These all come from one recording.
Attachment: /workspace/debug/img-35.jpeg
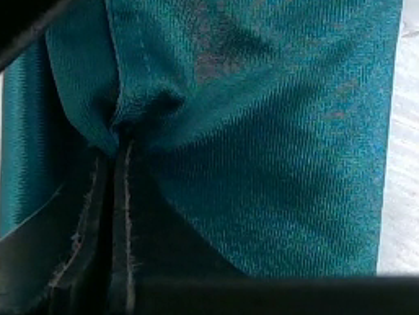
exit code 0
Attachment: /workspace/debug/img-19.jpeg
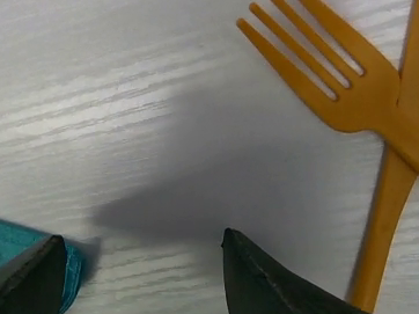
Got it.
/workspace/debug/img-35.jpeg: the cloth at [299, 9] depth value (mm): 125
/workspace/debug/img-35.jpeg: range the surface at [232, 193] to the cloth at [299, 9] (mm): 40
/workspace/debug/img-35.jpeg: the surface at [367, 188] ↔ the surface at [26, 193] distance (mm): 75
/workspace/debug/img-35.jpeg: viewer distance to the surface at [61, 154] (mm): 147
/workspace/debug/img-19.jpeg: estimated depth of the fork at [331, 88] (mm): 137
